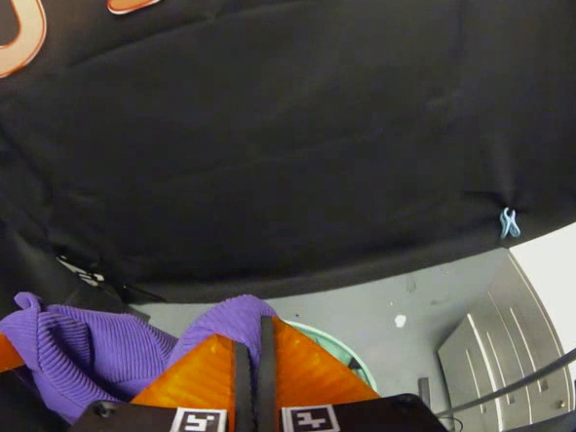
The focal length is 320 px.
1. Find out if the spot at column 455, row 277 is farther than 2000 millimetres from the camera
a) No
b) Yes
a)
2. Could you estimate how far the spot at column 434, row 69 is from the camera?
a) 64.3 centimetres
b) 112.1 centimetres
a)
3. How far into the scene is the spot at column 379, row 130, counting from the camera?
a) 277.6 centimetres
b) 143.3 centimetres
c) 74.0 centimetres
c)
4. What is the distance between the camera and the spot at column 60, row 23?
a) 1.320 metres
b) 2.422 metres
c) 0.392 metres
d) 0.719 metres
c)
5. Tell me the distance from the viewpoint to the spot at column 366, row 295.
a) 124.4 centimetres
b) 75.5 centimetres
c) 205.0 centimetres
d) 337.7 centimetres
a)
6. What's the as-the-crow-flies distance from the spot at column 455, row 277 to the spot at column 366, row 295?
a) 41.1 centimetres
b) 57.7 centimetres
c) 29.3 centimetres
a)
